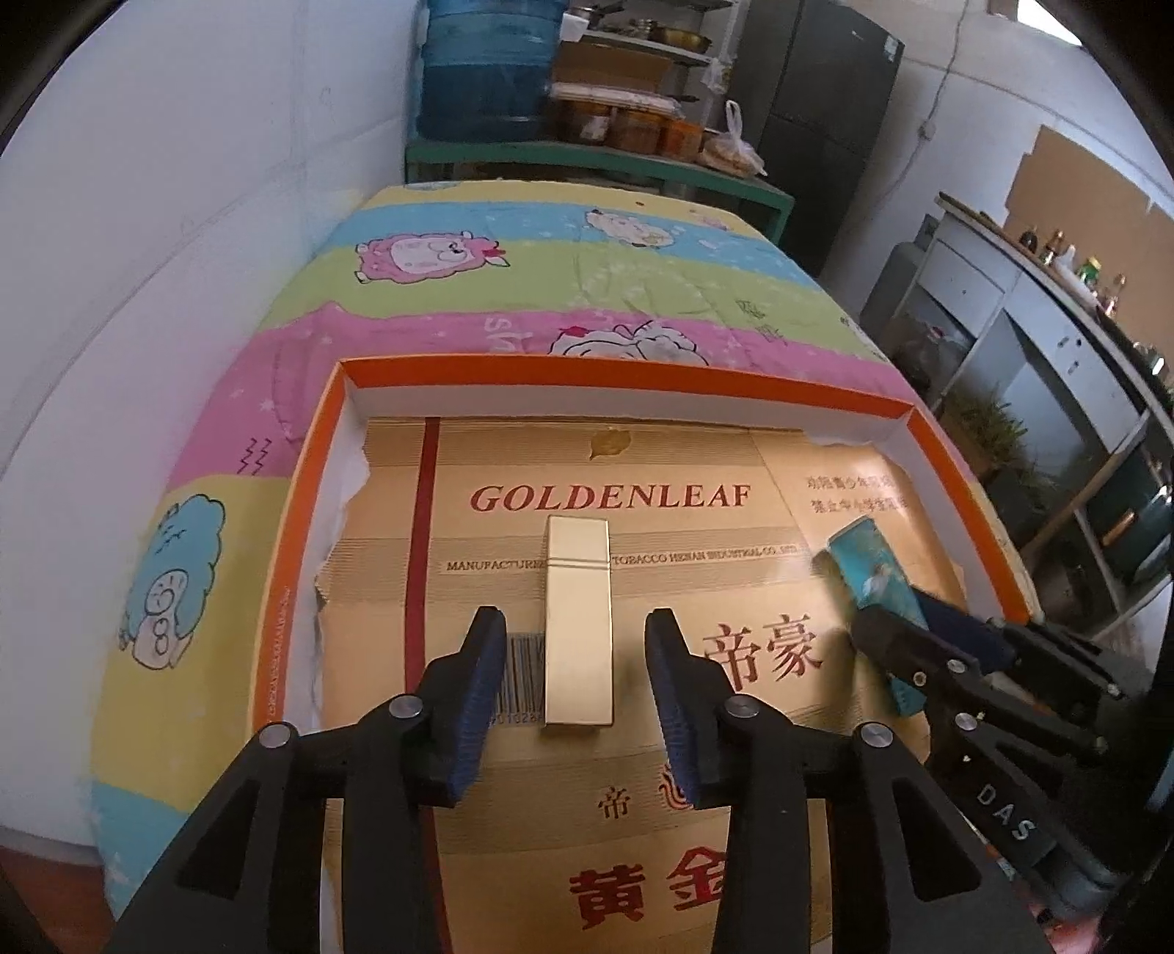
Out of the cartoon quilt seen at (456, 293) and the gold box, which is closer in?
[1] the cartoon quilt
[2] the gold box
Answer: 2
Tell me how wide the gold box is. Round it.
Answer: 0.02 m.
